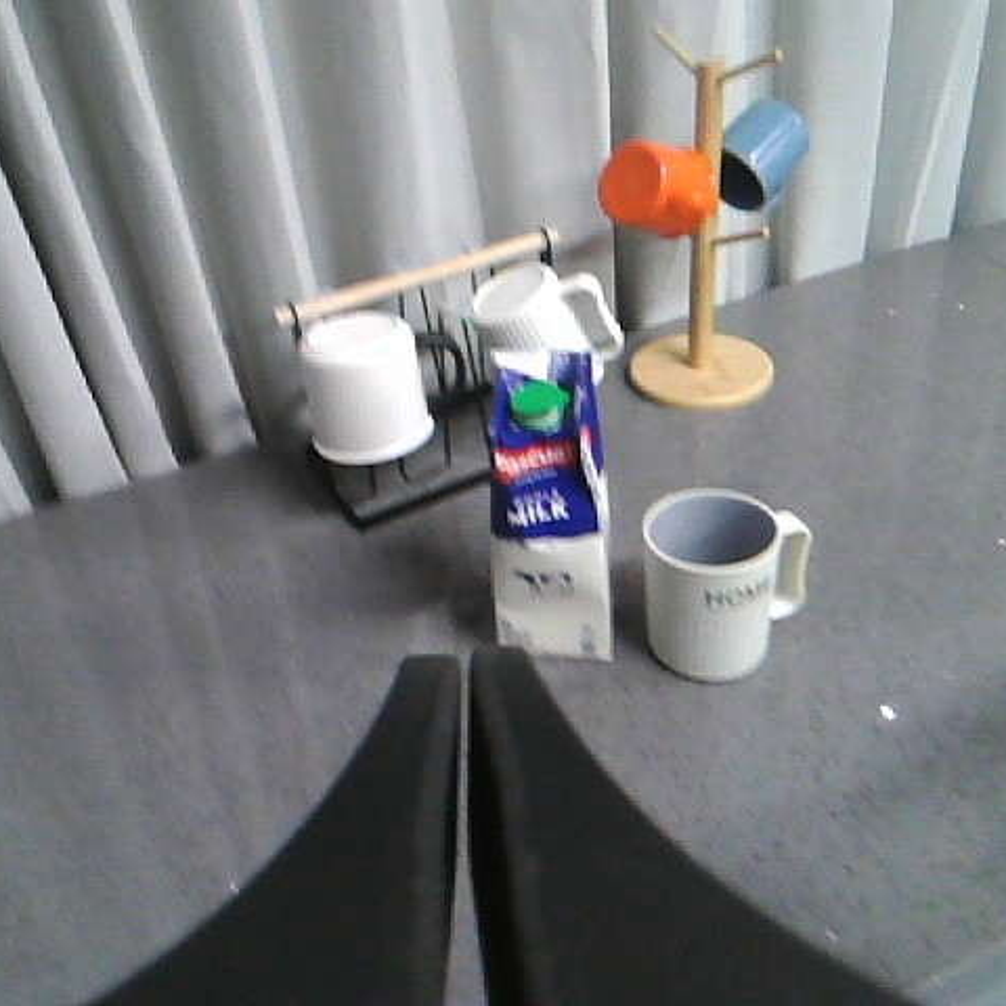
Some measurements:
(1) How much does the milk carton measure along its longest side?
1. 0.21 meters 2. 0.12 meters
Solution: 1. 0.21 meters
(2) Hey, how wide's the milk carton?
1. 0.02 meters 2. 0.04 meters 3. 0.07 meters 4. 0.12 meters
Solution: 3. 0.07 meters
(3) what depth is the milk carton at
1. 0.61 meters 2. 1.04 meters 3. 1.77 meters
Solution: 1. 0.61 meters
